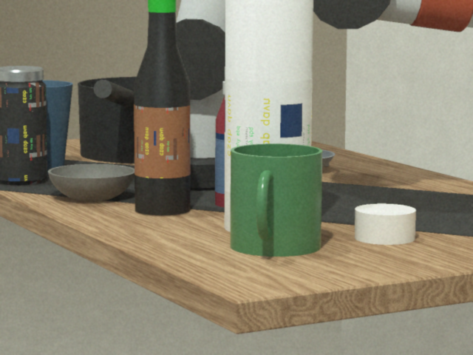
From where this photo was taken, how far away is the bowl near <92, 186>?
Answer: About 1.71 meters.
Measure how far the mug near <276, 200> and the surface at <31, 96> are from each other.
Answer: About 0.47 meters.
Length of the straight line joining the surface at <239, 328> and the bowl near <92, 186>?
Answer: About 0.45 meters.
